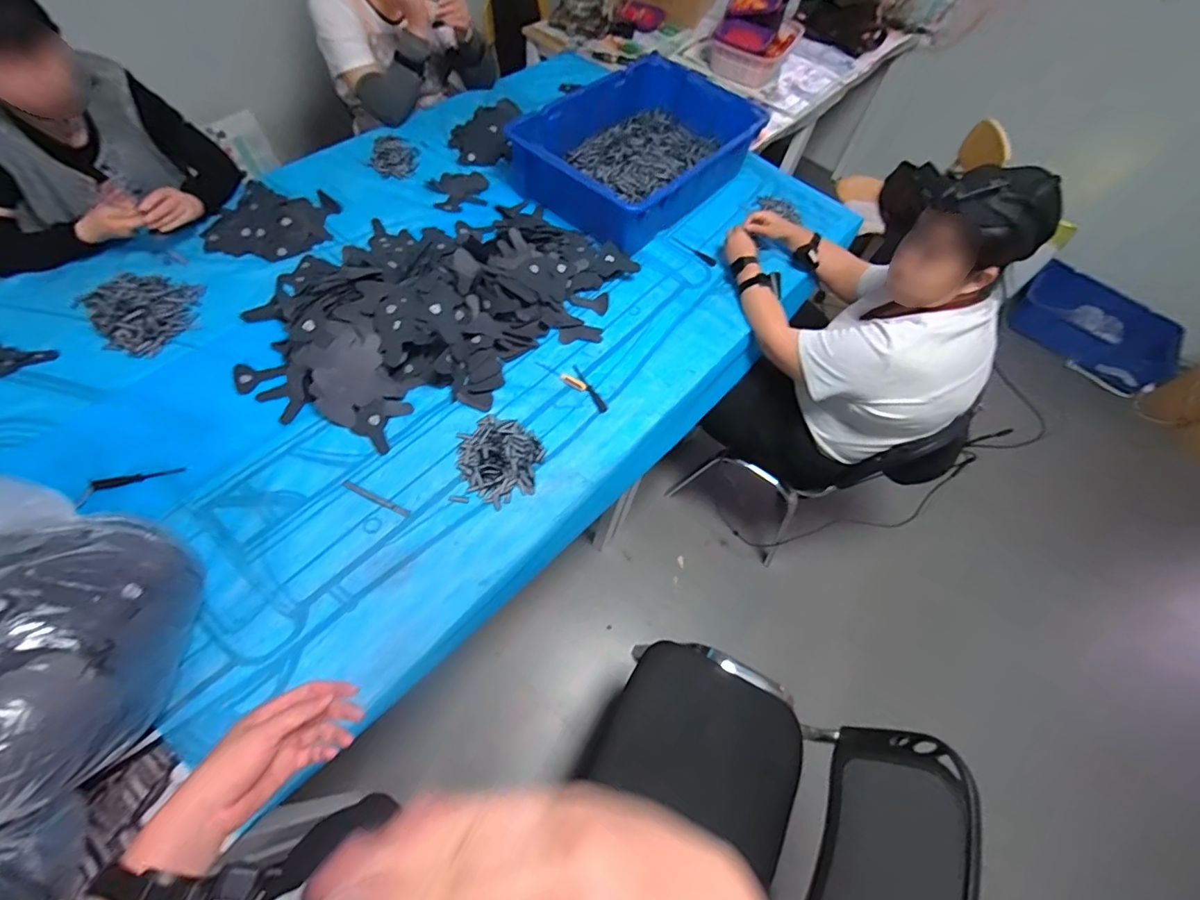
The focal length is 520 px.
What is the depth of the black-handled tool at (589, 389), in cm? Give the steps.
Opposite edges: (576, 366), (605, 412)
Actual size across the line of sight ≈ 11.3 cm
Apparent size = √((605 − 576)² + (412 − 366)²) = 54 px
Depth = focal length × actual size / apparent size = 520 × 11.3 / 54 = 108.8 cm
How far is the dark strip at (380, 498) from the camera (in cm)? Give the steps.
Opposite edges: (343, 482), (409, 515)
Actual size across the line of sight ≈ 13.1 cm
Apparent size = √((409 − 343)² + (515 − 482)²) = 74 px
Depth = focal length × actual size / apparent size = 520 × 13.1 / 74 = 92.1 cm
